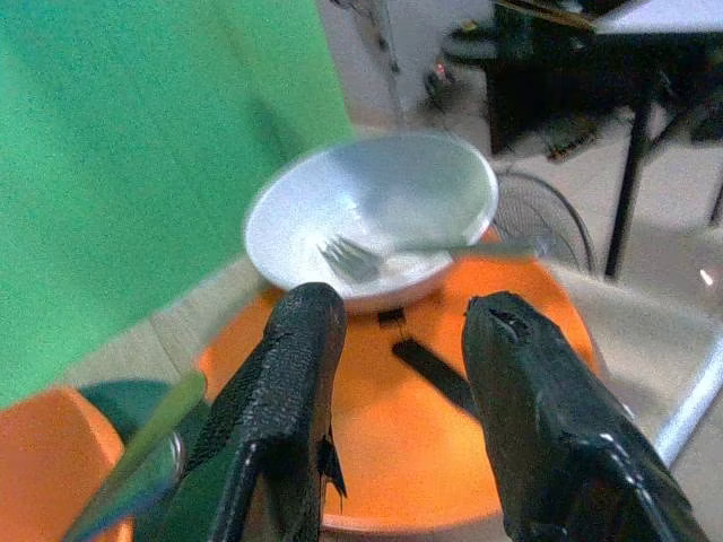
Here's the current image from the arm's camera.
**Of the spot at pixel column 104, row 27 and the spot at pixel column 537, row 405, which lies nearer to the camera? Answer in a sentence.**
Measured from the camera, the closer of the spot at pixel column 104, row 27 and the spot at pixel column 537, row 405 is the spot at pixel column 537, row 405.

**From the camera, how far is the spot at pixel column 104, row 110? Answer in a sentence.**
From the lens, the spot at pixel column 104, row 110 is about 0.304 metres away.

**What depth would a depth sensor at the camera report for the spot at pixel column 278, row 236? Answer in a sentence.**
Seen from the camera, the spot at pixel column 278, row 236 lies at a depth of 0.300 metres.

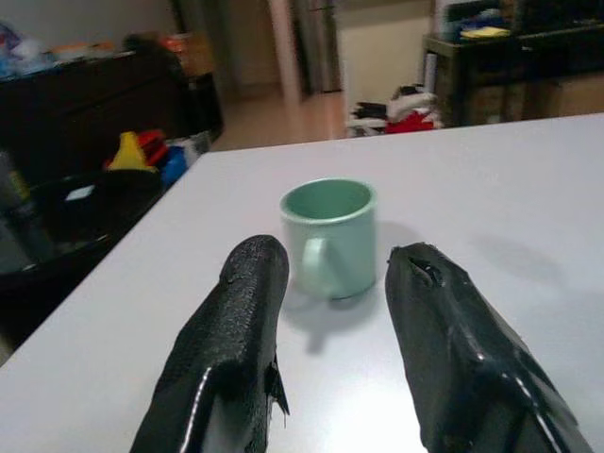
**Of the spot at pixel column 343, row 350 and the spot at pixel column 109, row 286, which lies nearer to the camera? Answer in a sentence.**
Measured from the camera, the closer of the spot at pixel column 343, row 350 and the spot at pixel column 109, row 286 is the spot at pixel column 343, row 350.

**From the camera, how far is the spot at pixel column 360, row 227? Answer in a sentence.**
From the lens, the spot at pixel column 360, row 227 is about 0.311 metres away.

**What depth would a depth sensor at the camera report for the spot at pixel column 305, row 327? Answer in a sentence.**
Seen from the camera, the spot at pixel column 305, row 327 lies at a depth of 0.311 metres.

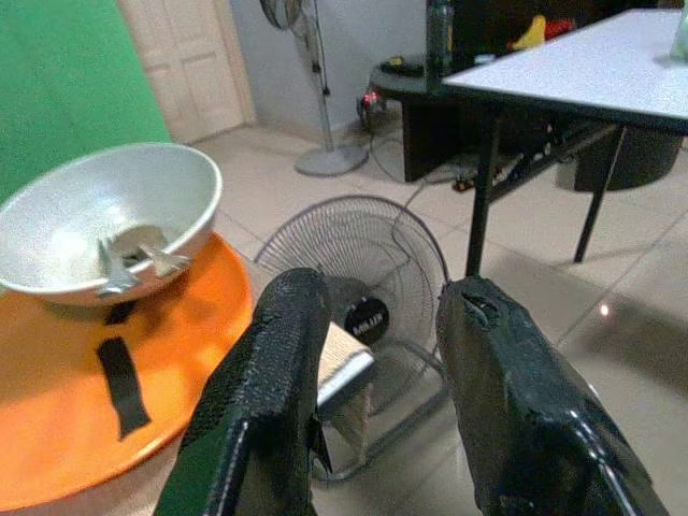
**Of the spot at pixel column 144, row 153 and the spot at pixel column 169, row 274, which lies nearer to the camera? Answer in a sentence.**
Measured from the camera, the closer of the spot at pixel column 144, row 153 and the spot at pixel column 169, row 274 is the spot at pixel column 169, row 274.

**From the camera, how far is the spot at pixel column 409, row 415? Answer in a sentence.**
From the lens, the spot at pixel column 409, row 415 is about 0.947 metres away.

**What depth would a depth sensor at the camera report for the spot at pixel column 15, row 160? Answer in a sentence.**
Seen from the camera, the spot at pixel column 15, row 160 lies at a depth of 0.382 metres.

